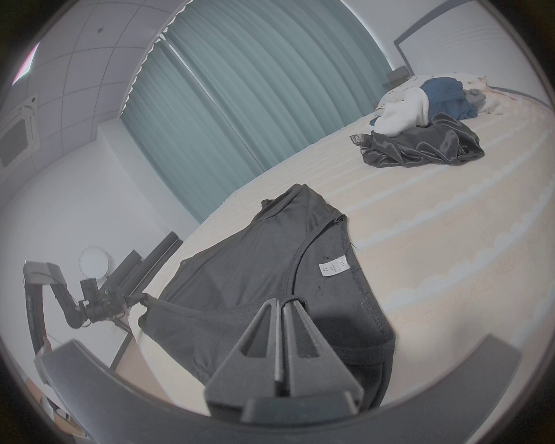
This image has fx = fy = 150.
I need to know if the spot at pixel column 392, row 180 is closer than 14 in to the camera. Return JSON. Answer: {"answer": true}
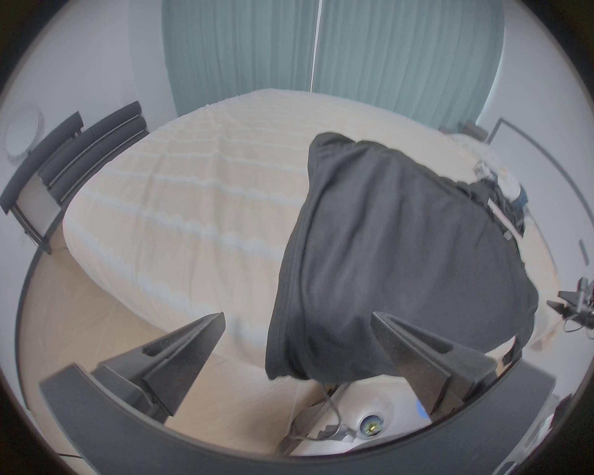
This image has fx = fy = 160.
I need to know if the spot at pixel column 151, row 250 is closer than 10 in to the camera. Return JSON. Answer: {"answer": true}
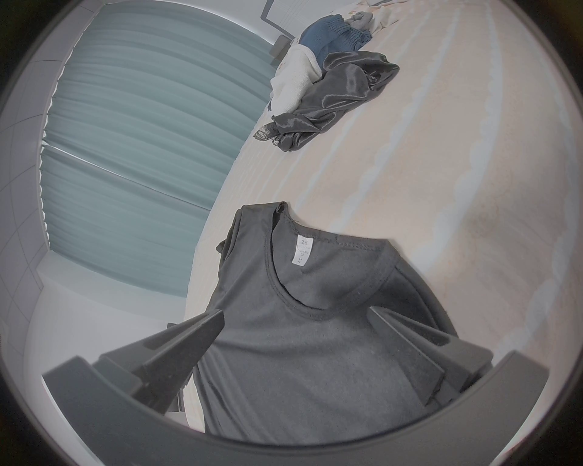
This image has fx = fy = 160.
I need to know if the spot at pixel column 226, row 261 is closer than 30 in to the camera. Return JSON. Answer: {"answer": true}
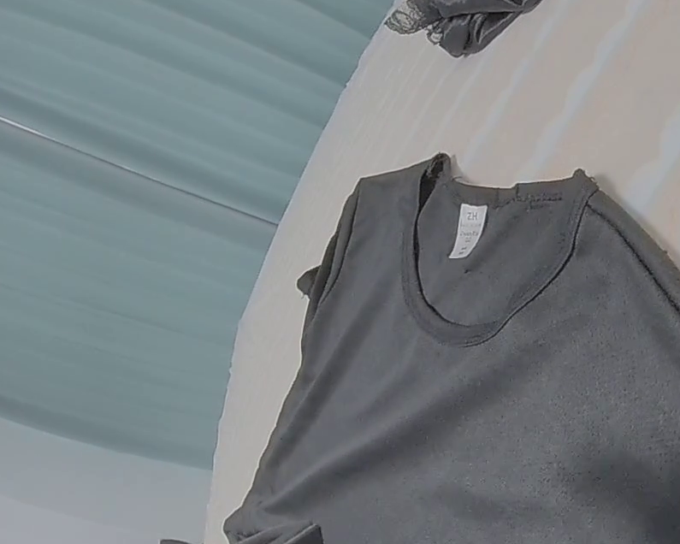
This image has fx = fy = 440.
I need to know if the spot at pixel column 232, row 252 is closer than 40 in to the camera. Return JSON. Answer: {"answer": false}
